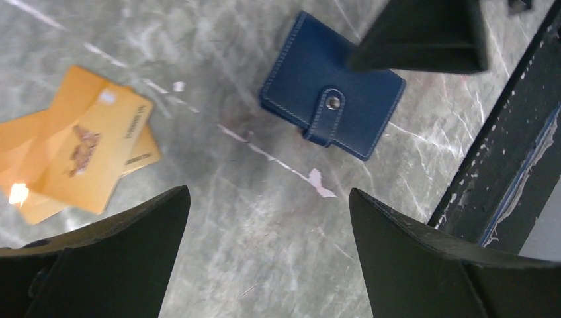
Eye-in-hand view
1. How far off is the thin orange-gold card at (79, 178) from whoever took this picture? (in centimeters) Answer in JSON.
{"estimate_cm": 19.0}
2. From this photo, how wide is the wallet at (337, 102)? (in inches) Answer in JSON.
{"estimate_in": 4.0}
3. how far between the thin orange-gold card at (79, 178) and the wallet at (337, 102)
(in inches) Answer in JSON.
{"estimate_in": 7.4}
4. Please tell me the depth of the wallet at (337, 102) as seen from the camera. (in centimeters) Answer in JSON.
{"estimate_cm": 21.7}
